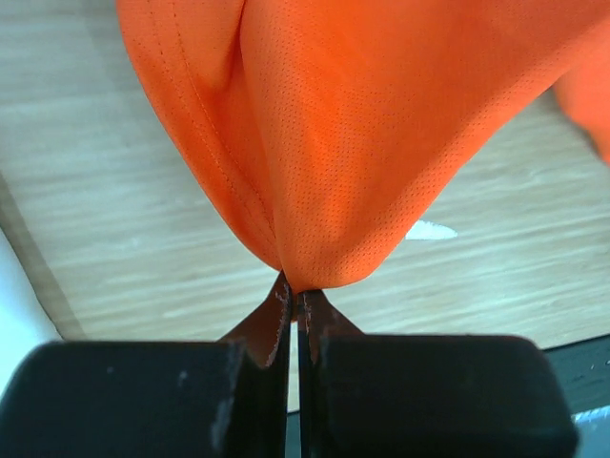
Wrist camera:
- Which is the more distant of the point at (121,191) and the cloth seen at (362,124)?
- the point at (121,191)
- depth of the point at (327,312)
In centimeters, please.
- approximately 10.0 centimeters
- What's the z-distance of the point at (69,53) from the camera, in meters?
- approximately 0.146 meters
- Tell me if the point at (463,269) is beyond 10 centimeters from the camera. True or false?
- true
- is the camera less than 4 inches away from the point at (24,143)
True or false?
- false
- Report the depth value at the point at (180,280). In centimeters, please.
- approximately 20.8 centimeters
